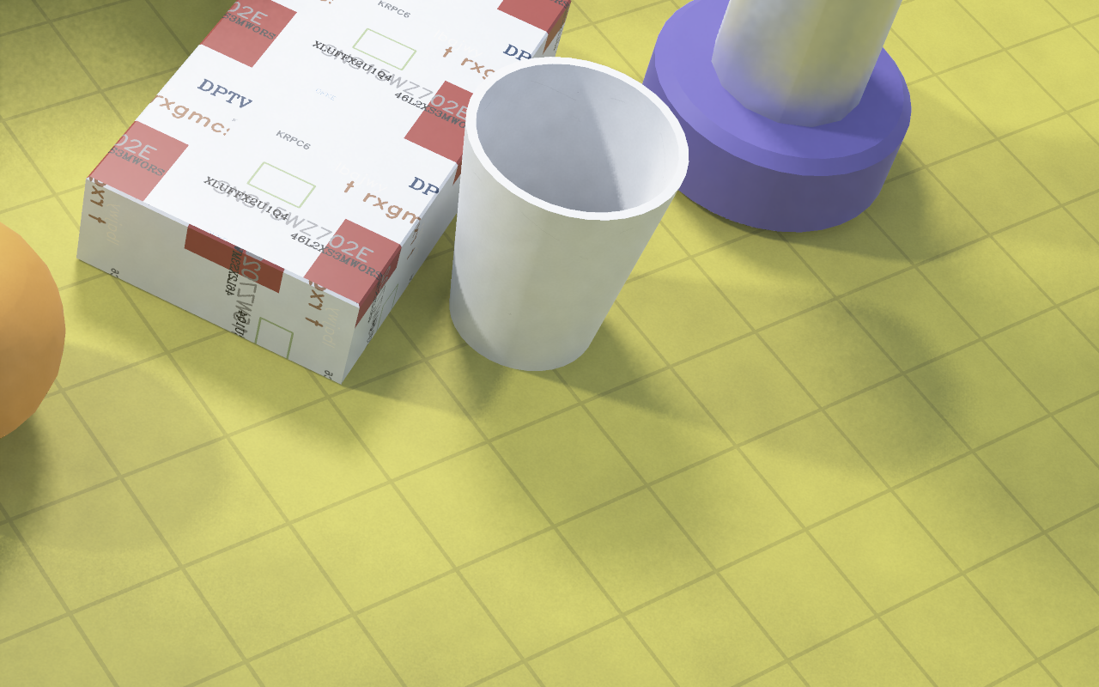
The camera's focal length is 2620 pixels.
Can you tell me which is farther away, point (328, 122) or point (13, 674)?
Of point (328, 122) and point (13, 674), the one sitting further away is point (328, 122).
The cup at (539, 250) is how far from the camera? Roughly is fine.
The camera sees the cup at (539, 250) at a depth of 76 cm.
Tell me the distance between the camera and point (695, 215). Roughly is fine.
The distance between the lens and point (695, 215) is 88 cm.
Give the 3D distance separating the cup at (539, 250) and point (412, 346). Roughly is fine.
Measured in 3D, the distance from the cup at (539, 250) to point (412, 346) is 7 cm.
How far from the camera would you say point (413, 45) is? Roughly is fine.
Point (413, 45) has a depth from the camera of 85 cm.
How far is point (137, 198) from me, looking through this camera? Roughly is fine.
The depth at point (137, 198) is 78 cm.
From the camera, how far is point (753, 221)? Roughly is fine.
The depth of point (753, 221) is 87 cm.
